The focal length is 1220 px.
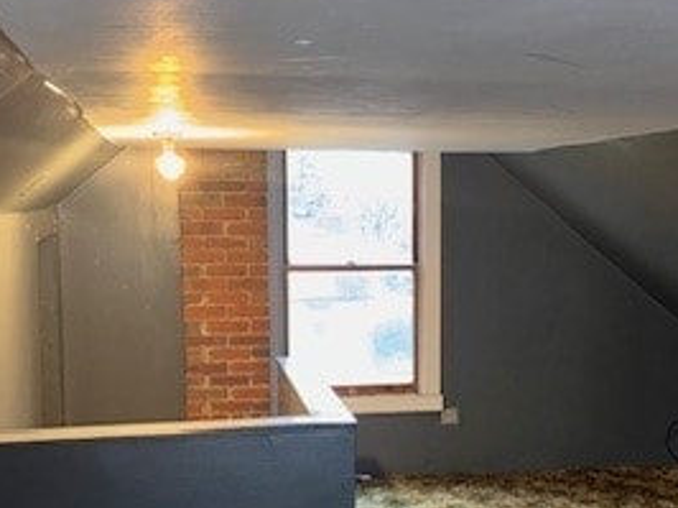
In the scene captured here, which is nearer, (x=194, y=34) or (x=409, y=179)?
(x=194, y=34)

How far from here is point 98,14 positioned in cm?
179

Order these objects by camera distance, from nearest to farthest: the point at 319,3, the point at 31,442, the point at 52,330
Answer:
1. the point at 319,3
2. the point at 31,442
3. the point at 52,330

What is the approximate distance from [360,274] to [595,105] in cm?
327

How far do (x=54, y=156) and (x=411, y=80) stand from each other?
1675 mm

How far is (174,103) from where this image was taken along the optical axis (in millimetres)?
3183

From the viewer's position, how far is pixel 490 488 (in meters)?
5.94

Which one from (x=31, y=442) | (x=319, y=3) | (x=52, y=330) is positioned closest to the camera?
(x=319, y=3)

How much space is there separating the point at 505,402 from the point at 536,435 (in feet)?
0.81

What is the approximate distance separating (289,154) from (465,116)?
2659 millimetres

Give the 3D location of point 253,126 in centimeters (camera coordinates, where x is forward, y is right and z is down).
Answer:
(400, -27, -41)

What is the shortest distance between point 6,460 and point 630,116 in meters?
1.97

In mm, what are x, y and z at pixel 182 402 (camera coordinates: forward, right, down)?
(6009, -761, 725)

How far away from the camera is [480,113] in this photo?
11.1ft

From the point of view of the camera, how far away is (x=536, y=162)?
218 inches

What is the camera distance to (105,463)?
138 inches

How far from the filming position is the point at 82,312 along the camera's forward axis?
593 cm

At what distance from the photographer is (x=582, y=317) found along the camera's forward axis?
6.30 m

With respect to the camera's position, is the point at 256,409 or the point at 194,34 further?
the point at 256,409

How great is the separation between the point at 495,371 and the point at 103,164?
7.23ft

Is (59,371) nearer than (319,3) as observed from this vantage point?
No

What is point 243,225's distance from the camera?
19.7 feet

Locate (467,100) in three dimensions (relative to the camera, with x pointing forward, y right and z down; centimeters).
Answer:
(302, 32, -38)
